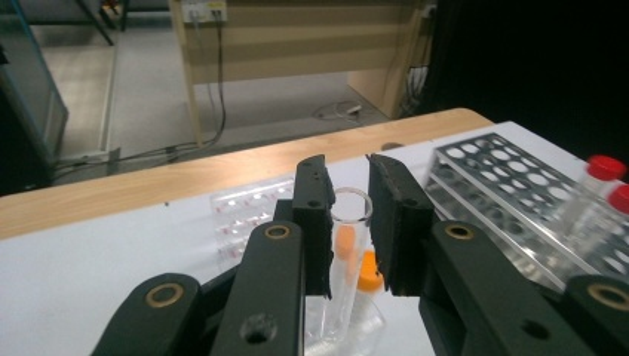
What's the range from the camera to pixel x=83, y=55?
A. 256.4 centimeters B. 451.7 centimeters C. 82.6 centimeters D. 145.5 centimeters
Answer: A
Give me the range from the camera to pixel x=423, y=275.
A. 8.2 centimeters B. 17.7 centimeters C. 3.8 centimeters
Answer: A
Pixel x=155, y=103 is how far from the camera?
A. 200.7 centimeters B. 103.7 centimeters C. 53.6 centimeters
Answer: A
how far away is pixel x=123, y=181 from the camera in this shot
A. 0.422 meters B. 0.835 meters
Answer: A
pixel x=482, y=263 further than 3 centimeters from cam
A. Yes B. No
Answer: A
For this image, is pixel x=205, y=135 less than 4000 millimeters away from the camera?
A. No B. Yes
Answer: B
